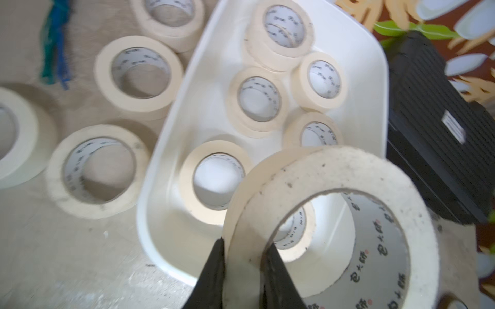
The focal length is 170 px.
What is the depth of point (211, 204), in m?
0.282
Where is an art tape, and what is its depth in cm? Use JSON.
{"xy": [208, 210], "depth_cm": 24.5}
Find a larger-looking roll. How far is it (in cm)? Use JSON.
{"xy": [179, 32], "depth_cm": 28.6}
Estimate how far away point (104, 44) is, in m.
0.285
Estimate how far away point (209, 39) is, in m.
0.240
